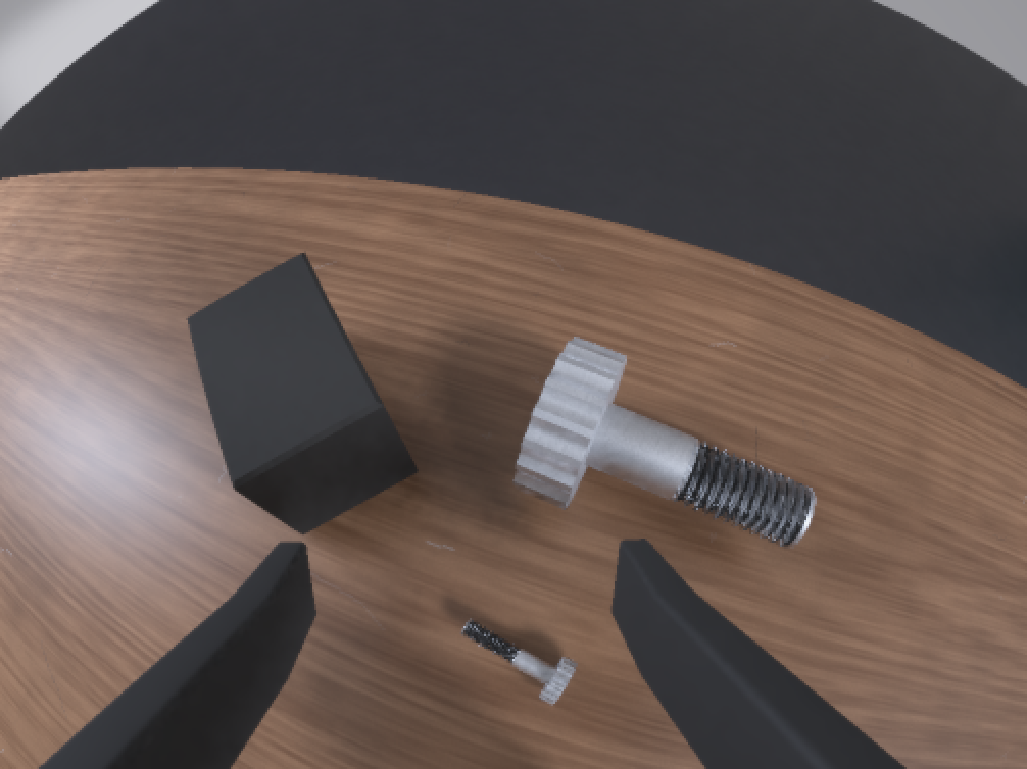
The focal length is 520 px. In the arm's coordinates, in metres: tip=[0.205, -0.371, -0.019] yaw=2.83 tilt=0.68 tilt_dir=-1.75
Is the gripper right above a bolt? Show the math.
Bolt: at (525, 661)
Going straight down, the gripper lands at: (479, 604)
Gap right in the image ~ 0.013 m
Gap up in the image ~ -0.019 m
Image right, in the arm's axes = (cos(yaw), sin(yaw)) = (cos(2.83), sin(2.83)) = (-0.952, 0.307)
Image up, in the arm's axes = (-sin(yaw), cos(yaw)) = (-0.307, -0.952)
Move = gap right * image right + gap up * image up = 0.013 * (-0.952, 0.307) + (-0.019) * (-0.307, -0.952) = (-0.007, 0.022) m
Target = tip + move = (0.205, -0.371) + (-0.007, 0.022) = (0.198, -0.349) m
Distance to move = sqrt((-0.007)**2 + 0.022**2) = 0.023 m
Lined up (within 0.02 m)? 0.023 >= 0.02, so no
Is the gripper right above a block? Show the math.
Block: at (295, 400)
Going straight down, the gripper lands at: (479, 604)
Gap right in the image ~ -0.043 m
Gap up in the image ~ 0.046 m
Image right, in the arm's axes = (cos(yaw), sin(yaw)) = (cos(2.83), sin(2.83)) = (-0.952, 0.307)
Image up, in the arm's axes = (-sin(yaw), cos(yaw)) = (-0.307, -0.952)
Move = gap right * image right + gap up * image up = -0.043 * (-0.952, 0.307) + 0.046 * (-0.307, -0.952) = (0.027, -0.057) m
Target = tip + move = (0.205, -0.371) + (0.027, -0.057) = (0.232, -0.428) m
Distance to move = sqrt(0.027**2 + (-0.057)**2) = 0.063 m
Lined up (within 0.02 m)? 0.063 >= 0.02, so no
